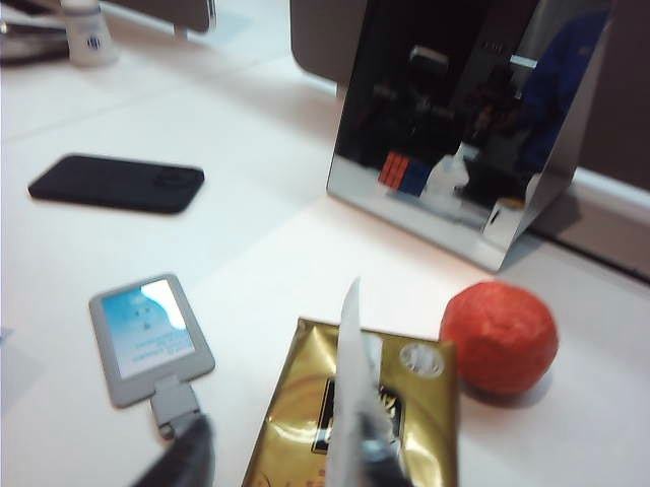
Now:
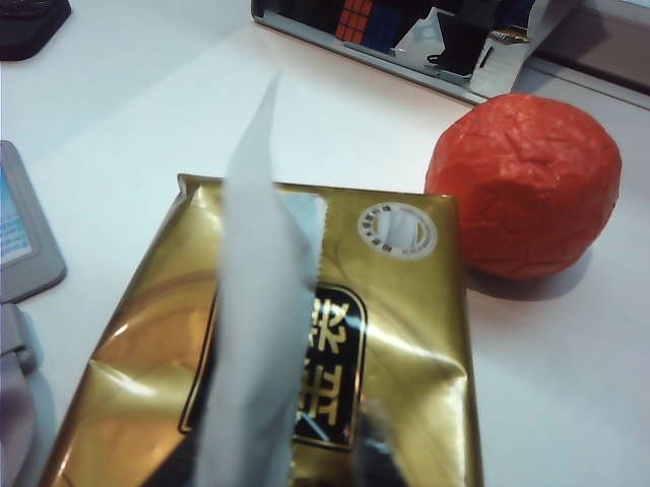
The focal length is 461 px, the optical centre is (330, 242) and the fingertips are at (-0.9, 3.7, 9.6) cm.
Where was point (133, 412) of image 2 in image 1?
[290, 443]
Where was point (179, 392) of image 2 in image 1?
[311, 433]
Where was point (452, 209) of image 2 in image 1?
[453, 351]
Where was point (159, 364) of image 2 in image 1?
[301, 420]
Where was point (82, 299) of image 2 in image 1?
[226, 383]
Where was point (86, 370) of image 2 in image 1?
[264, 423]
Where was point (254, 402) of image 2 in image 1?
[354, 434]
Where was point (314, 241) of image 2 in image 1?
[376, 362]
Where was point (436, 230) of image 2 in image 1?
[443, 362]
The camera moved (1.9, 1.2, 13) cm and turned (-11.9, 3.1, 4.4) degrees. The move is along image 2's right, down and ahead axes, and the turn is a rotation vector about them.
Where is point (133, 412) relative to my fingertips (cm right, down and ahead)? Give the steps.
In image 1: (290, 443)
Lens distortion: small
Without the rotation = (290, 443) rotated by (11.9, -3.1, -4.4) degrees = (279, 341)
Shift in x = 279 - 133 = 146 px
Pixels from centre = 279 - 330 = -51 px
Depth = (focal length * move right - pixels from centre * move ahead) / shift = (461 * 1.9 - (-51) * 13) / 146 = (875.9 - (-663)) / 146 = 1538.9 / 146 = 10.5 cm
Right of the camera = (x - centre x) * depth / focal length = (133 - 330) * 10.5 / 461 = -4.5 cm
Down from the camera = (y - centre y) * depth / focal length = (412 - 242) * 10.5 / 461 = 3.9 cm
From the fingertips = (right, down, depth) - fingertips = (-4.5, 3.9, 10.5) - (-0.9, 3.7, 9.6) = (-3.6, 0.2, 0.9) cm
Between the fingers? maybe
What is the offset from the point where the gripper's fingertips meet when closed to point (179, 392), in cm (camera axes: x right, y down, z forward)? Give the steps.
In image 1: (311, 433)
Lens distortion: small
Without the rotation = (311, 433) rotated by (11.9, -3.1, -4.4) degrees = (298, 330)
Shift in x = 298 - 179 = 119 px
Pixels from centre = 298 - 330 = -32 px
Depth = (focal length * move right - pixels from centre * move ahead) / shift = (461 * 1.9 - (-32) * 13) / 119 = (875.9 - (-416)) / 119 = 1291.9 / 119 = 10.9 cm
Right of the camera = (x - centre x) * depth / focal length = (179 - 330) * 10.9 / 461 = -3.6 cm
Down from the camera = (y - centre y) * depth / focal length = (392 - 242) * 10.9 / 461 = 3.5 cm
From the fingertips = (right, down, depth) - fingertips = (-3.6, 3.5, 10.9) - (-0.9, 3.7, 9.6) = (-2.7, -0.2, 1.3) cm
Between the fingers? maybe
